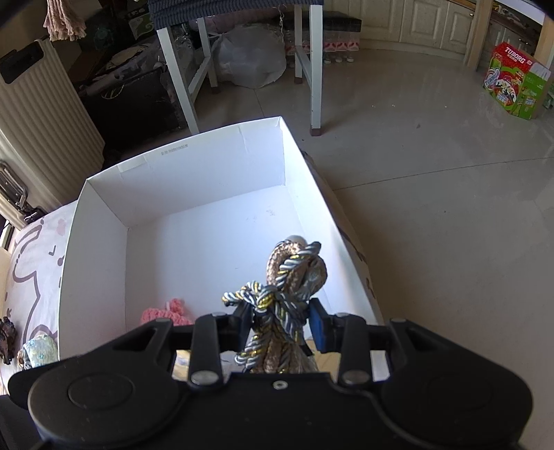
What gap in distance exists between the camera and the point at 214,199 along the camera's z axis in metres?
0.35

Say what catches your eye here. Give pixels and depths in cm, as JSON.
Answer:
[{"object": "box", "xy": [100, 221], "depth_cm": 27.1}]

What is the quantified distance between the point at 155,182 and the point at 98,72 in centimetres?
82.9

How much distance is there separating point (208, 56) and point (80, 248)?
84.0 centimetres

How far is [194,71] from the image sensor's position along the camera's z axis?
0.69 metres

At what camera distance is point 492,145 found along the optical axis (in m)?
0.65

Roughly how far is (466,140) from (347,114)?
1.387 feet

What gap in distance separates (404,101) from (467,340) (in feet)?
2.64

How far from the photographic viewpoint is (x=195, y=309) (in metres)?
0.28

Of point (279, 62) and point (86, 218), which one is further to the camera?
point (279, 62)

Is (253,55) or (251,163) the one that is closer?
(251,163)

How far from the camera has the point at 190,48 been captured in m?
0.65

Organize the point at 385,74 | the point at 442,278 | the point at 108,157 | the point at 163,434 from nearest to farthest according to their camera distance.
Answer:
the point at 163,434, the point at 442,278, the point at 108,157, the point at 385,74

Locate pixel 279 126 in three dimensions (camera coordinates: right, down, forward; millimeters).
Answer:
(-3, -132, 280)

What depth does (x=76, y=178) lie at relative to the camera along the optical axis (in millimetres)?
478

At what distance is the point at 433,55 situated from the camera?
3.585 ft

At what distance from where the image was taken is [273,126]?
27.8 centimetres

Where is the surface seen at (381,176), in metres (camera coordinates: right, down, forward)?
(0.241, -0.157, 0.586)
